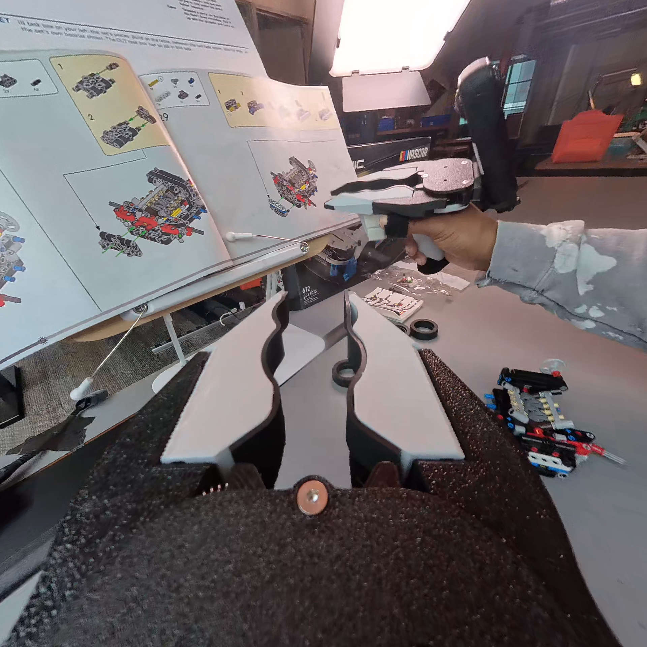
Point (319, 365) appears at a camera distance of 40 centimeters.
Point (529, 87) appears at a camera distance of 409 centimeters.
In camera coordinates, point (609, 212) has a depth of 79 centimeters.
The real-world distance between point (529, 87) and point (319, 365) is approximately 602 centimeters.
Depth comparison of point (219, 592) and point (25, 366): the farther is point (25, 366).
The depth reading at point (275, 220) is 32 centimeters.
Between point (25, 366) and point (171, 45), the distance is 218 centimeters.
